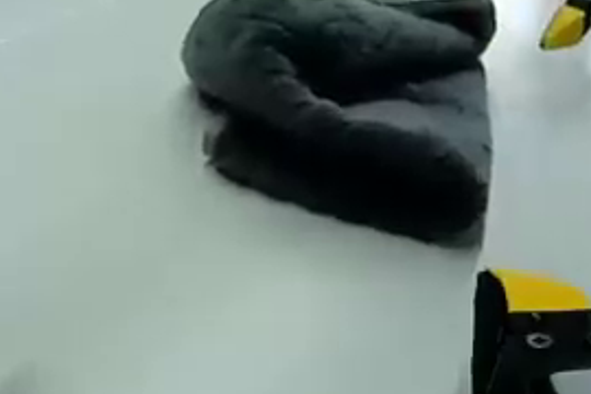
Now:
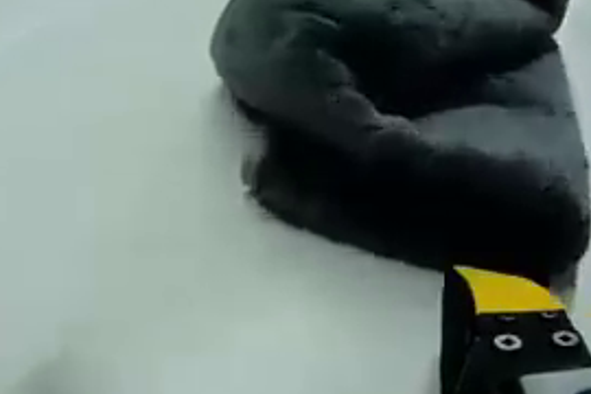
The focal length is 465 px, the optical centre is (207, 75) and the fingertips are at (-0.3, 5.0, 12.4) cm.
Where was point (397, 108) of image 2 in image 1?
[329, 95]
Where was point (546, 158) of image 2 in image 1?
[447, 137]
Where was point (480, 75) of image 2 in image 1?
[401, 81]
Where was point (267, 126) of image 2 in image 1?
[226, 112]
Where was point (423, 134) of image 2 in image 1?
[345, 113]
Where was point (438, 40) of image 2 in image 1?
[362, 47]
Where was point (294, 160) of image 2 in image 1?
[247, 135]
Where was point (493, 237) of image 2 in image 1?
[402, 197]
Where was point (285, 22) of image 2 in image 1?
[243, 27]
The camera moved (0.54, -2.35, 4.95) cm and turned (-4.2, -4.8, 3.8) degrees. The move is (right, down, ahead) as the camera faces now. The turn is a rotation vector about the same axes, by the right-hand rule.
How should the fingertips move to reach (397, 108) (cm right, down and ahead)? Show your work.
Same point in image 1: (329, 95)
Lens distortion: noticeable, but triangulation still works here
Without the rotation = (329, 95) rotated by (4.2, 4.8, -3.8) degrees = (372, 51)
Disparity in y = 51 - 108 = -57 px
Pixels from centre = 51 - 75 = -24 px
Depth = (focal length * move down - pixels from centre * move ahead) / disparity = (465 * (-2.35) - (-24) * 4.95) / (-57) = (-1092.75 - (-118.8)) / (-57) = -973.95 / (-57) = 17.1 cm
Right of the camera ≈ 7.4 cm
Down from the camera ≈ 1.3 cm
From the fingertips = (right, down, depth) - fingertips = (7.4, 1.3, 17.1) - (-0.3, 5.0, 12.4) = (7.7, -3.7, 4.7) cm
Between the fingers? no
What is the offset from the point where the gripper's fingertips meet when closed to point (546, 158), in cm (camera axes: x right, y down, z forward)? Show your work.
Same point in image 1: (447, 137)
Lens distortion: too large to triangulate
Estimated depth ≈ 13.7 cm
Right of the camera ≈ 12.6 cm
Down from the camera ≈ 3.1 cm
From the fingertips = (right, down, depth) - fingertips = (12.6, 3.1, 13.7) - (-0.3, 5.0, 12.4) = (12.9, -1.9, 1.3) cm
Between the fingers? no
